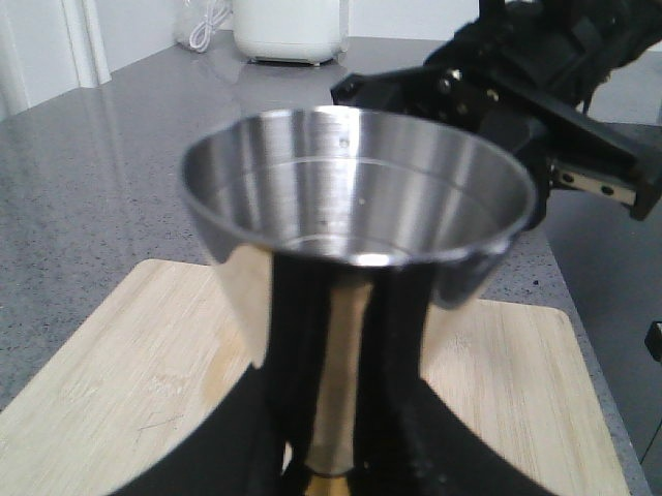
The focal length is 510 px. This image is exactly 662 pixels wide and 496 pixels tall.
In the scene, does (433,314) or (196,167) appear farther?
(196,167)

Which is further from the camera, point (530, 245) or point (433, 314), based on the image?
point (530, 245)

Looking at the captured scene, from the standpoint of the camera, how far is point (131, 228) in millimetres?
425

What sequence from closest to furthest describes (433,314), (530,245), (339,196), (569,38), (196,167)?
(433,314) → (196,167) → (339,196) → (569,38) → (530,245)

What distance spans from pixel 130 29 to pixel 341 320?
102.1 centimetres

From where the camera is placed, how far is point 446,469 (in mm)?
66

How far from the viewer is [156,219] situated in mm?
441

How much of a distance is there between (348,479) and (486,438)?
17.2 centimetres

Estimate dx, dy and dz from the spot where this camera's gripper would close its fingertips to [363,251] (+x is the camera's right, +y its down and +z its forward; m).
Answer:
(0.009, -0.027, 0.012)

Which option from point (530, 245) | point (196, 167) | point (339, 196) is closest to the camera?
point (196, 167)

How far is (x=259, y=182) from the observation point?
117 millimetres

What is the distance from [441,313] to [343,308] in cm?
1.7

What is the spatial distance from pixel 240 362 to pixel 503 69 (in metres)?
0.193

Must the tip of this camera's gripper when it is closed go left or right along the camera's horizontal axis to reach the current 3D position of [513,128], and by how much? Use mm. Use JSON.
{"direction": "right", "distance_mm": 70}

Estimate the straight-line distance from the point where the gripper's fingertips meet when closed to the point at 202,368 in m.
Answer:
0.171

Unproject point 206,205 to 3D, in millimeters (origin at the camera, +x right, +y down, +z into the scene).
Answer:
(-24, -4, 99)

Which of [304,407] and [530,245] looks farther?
[530,245]

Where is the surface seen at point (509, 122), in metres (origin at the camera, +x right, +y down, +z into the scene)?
(0.069, -0.041, 0.199)

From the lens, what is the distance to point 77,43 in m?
0.766

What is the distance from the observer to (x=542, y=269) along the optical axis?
0.390 meters

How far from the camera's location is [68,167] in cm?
53.0

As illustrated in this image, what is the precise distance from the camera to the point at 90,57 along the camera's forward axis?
2.616 ft

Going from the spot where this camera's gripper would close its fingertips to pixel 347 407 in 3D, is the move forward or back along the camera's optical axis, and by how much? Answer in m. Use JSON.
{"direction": "back", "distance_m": 0.040}

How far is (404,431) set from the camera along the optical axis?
7.5cm

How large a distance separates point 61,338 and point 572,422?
28.5 centimetres

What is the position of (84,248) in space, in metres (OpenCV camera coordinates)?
(-0.191, 0.016, 0.398)

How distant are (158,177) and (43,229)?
0.126m
